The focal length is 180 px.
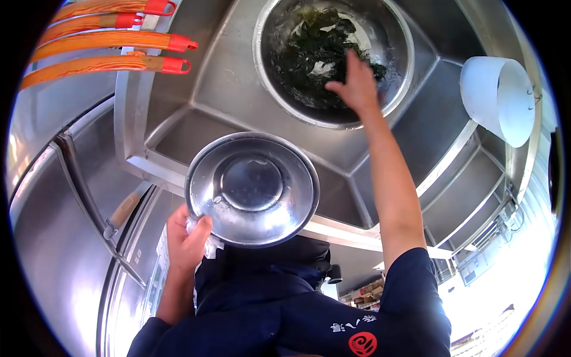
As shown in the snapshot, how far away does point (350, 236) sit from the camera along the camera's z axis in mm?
463

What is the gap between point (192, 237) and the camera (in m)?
0.23

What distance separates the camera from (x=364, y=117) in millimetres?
342

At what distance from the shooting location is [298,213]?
27.8 centimetres

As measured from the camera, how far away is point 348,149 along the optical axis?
0.65 meters

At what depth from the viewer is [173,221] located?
0.747 feet

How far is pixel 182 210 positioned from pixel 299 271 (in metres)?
0.35

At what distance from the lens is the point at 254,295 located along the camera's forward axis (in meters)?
0.28

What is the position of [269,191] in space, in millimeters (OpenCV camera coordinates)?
(-24, 30, 301)

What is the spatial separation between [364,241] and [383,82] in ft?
1.49

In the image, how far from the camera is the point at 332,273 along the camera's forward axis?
2129mm

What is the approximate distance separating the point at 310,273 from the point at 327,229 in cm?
13.6

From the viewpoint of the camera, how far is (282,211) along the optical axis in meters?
0.31

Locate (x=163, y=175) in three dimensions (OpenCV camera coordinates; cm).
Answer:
(-24.4, 0.4, 31.4)

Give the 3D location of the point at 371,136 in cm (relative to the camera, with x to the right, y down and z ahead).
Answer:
(17.8, -7.6, 33.8)
